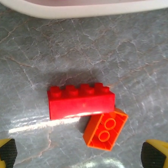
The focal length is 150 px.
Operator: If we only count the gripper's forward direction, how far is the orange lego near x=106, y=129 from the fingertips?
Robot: 6.3 cm or so.
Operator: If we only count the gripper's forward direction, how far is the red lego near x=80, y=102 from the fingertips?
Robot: 4.9 cm or so.
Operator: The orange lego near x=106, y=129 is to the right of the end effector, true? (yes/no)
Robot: Yes.
